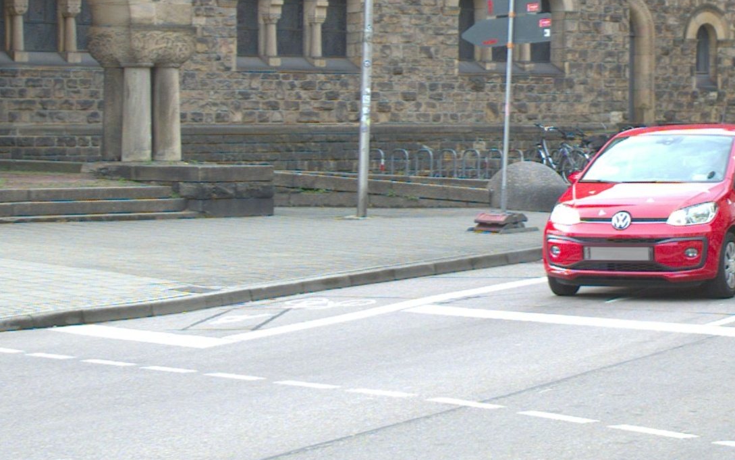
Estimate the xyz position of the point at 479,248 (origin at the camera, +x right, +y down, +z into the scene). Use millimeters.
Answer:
(1261, 203, 26144)

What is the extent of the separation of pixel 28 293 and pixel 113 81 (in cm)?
1972

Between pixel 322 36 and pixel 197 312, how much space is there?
77.5 feet

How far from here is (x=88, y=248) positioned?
24390 millimetres

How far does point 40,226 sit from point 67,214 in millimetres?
1292

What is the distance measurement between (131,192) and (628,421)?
60.0 ft

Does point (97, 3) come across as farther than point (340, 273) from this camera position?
Yes

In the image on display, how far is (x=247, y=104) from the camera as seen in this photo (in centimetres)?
4088

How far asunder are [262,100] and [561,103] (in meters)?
7.42

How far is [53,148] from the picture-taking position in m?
38.2

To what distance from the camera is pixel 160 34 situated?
3104 cm

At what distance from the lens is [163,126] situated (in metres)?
31.2

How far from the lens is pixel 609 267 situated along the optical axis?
19.6 metres

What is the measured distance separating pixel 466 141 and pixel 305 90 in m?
3.92

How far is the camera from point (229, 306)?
19533 mm

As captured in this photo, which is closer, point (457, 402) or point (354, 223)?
point (457, 402)

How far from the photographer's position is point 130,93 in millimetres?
31545

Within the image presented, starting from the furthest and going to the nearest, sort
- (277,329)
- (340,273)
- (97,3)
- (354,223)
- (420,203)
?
1. (97,3)
2. (420,203)
3. (354,223)
4. (340,273)
5. (277,329)

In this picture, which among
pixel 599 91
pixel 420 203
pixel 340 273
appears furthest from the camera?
pixel 599 91

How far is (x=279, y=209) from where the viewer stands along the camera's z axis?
3026 cm

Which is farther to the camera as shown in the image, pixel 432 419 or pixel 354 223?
pixel 354 223

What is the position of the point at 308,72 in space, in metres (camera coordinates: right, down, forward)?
(-1.07, -2.82, 41.69)

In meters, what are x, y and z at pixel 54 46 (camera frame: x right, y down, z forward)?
(-5.27, -3.06, 38.87)
